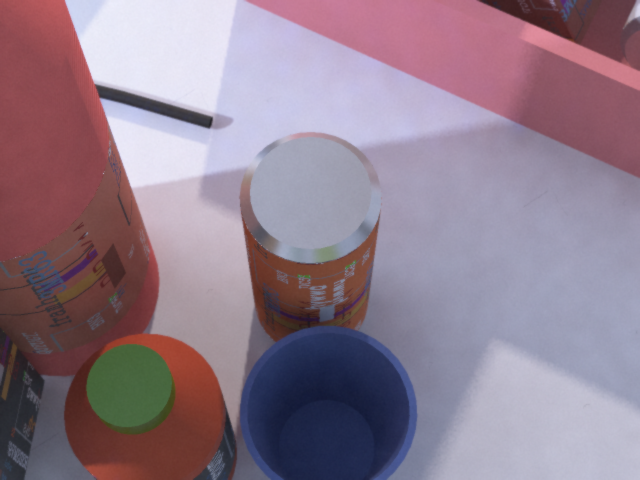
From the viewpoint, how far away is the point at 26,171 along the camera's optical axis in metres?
0.378

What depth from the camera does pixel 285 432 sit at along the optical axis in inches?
21.94

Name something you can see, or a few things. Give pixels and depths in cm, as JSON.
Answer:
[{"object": "bottle", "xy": [149, 413], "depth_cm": 43.2}, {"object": "cup", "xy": [328, 407], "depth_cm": 56.1}]

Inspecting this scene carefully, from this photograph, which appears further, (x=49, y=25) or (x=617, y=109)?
(x=617, y=109)

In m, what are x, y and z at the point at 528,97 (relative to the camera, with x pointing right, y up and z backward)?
(0.099, 0.068, -0.589)

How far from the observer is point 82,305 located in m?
0.493

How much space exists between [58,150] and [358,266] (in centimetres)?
13.8

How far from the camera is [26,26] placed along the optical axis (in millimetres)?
352

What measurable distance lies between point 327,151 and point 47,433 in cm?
20.0

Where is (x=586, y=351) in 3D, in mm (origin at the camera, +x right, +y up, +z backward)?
(124, -52, -575)

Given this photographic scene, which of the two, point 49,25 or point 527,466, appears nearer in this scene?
point 49,25

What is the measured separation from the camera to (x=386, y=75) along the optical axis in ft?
2.052

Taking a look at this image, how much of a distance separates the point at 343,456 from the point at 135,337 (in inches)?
4.94

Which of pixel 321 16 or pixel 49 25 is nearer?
pixel 49 25

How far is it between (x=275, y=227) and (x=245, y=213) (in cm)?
1.3

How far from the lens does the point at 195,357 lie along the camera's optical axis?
0.476 meters

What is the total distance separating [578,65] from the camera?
54.5 centimetres

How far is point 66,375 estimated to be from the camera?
22.39 inches
